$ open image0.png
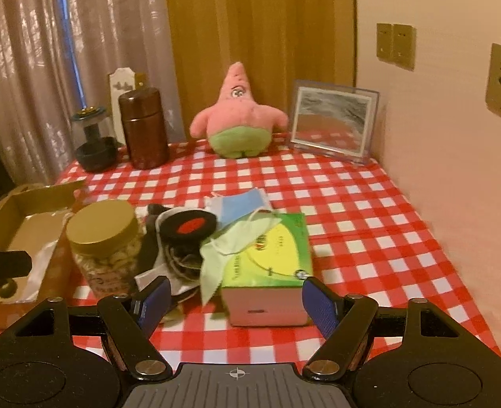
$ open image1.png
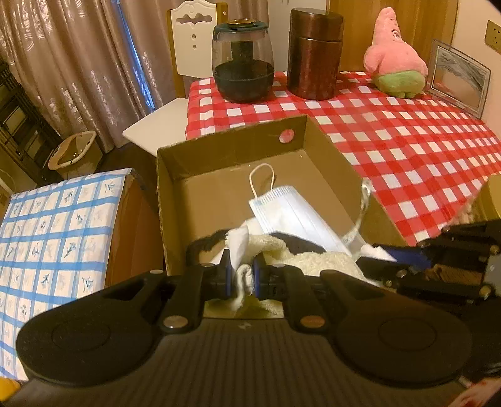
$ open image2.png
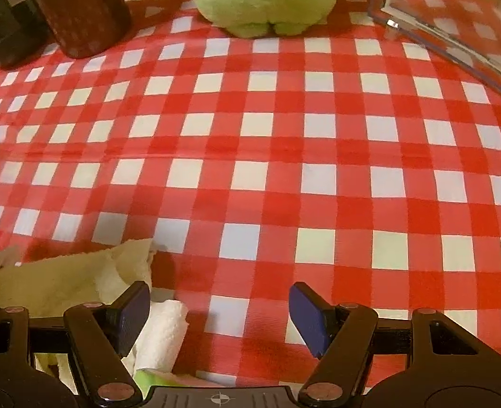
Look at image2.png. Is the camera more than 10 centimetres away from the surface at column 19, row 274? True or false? True.
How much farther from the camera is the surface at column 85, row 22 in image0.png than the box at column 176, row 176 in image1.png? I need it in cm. 95.6
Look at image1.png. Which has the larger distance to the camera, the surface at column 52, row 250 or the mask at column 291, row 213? surface at column 52, row 250
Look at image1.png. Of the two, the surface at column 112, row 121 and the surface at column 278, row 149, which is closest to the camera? surface at column 278, row 149
